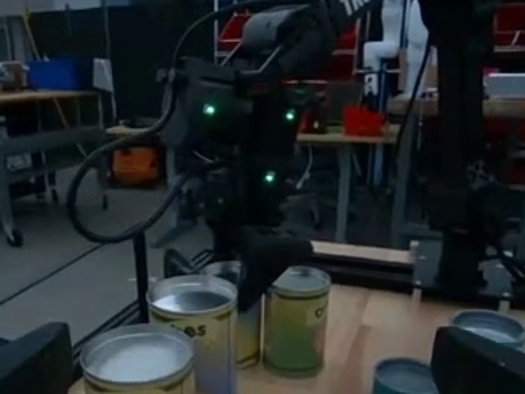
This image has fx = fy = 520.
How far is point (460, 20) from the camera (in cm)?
56.1
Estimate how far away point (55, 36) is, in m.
4.279
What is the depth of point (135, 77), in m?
4.076
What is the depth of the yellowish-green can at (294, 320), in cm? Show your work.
Real span ≈ 6.1 cm
Edge pixels: (265, 318), (325, 324)
Span in pixels = √((325 - 265)² + (324 - 318)²) = 60 px
Distance from the camera = focal length × real span / span in pixels = 520 × 6.1 / 60 = 52.9 cm
